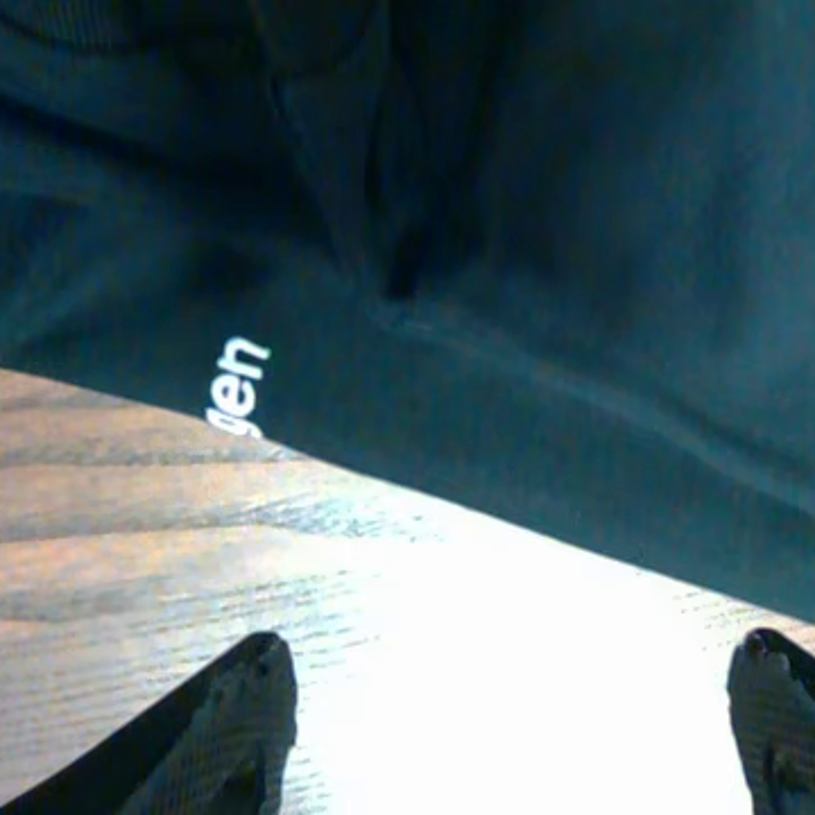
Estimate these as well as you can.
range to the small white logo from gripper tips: 9.4cm.
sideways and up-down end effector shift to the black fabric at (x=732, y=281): Right: 5.1cm and up: 2.3cm.
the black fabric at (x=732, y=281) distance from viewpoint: 17.1cm.
